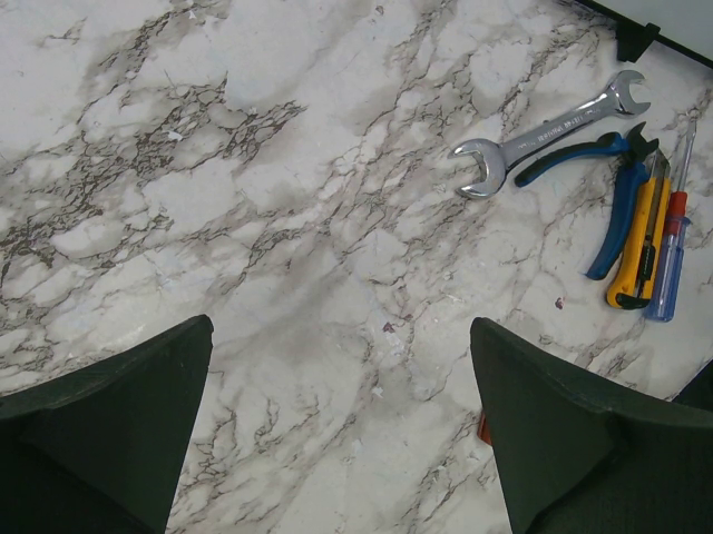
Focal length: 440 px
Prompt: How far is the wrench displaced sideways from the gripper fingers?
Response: Right: 11.7 centimetres.

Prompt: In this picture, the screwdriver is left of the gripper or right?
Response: Right.

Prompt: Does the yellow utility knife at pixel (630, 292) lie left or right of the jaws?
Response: Right.

